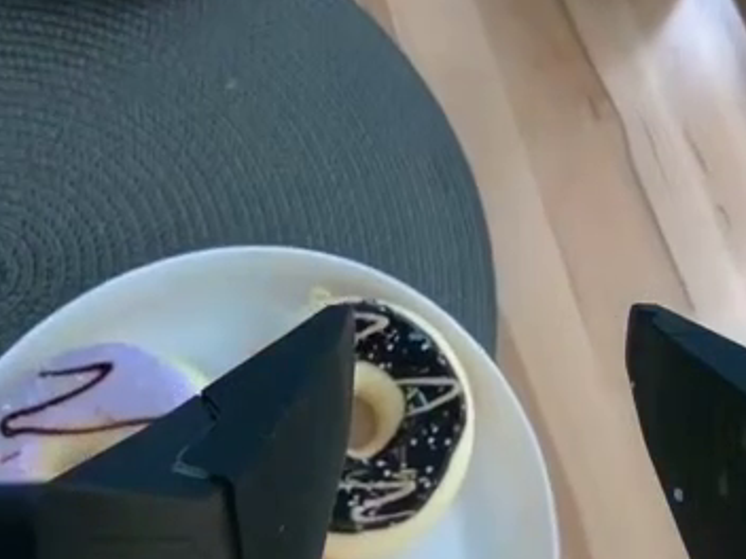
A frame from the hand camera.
To centre the pink-frosted donut at [85, 403] in a zoomed-in view, which direction should the view window pan, left or right? left
If I drag the chocolate-sprinkled donut at [391, 418] straight away from the pink-frosted donut at [85, 403], which way does it move in the image, right or left? right
